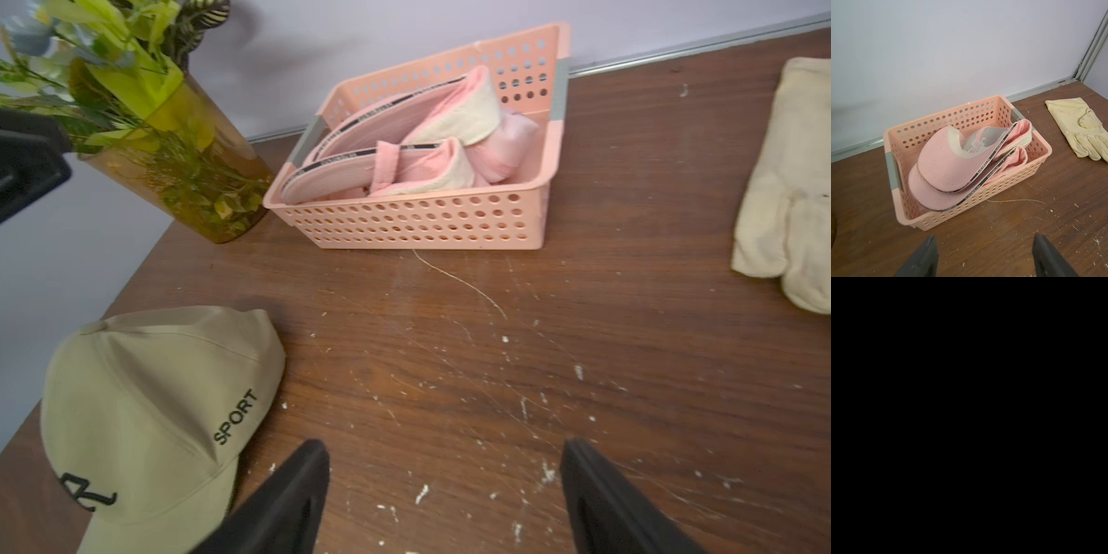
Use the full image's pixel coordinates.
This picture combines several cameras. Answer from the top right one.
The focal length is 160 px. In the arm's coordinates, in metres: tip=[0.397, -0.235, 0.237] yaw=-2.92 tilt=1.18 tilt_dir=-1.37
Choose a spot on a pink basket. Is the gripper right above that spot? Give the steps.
Pink basket: at (969, 115)
Where the gripper would land: (976, 273)
Error right in the picture ≈ -0.027 m
Error up in the picture ≈ 0.305 m
Picture right, in the arm's axes = (cos(yaw), sin(yaw)) = (cos(-2.92), sin(-2.92)) = (-0.976, -0.220)
Picture up, in the arm's axes = (-sin(yaw), cos(yaw)) = (0.220, -0.976)
Move = error right · picture right + error up · picture up = -0.027 · (-0.976, -0.220) + 0.305 · (0.220, -0.976) = (0.093, -0.292) m
New position = tip + move = (0.397, -0.235) + (0.093, -0.292) = (0.490, -0.527) m
Distance to move = √(0.093² + (-0.292)²) = 0.306 m
Lined up (within 0.02 m)? 0.306 ≥ 0.02, so no
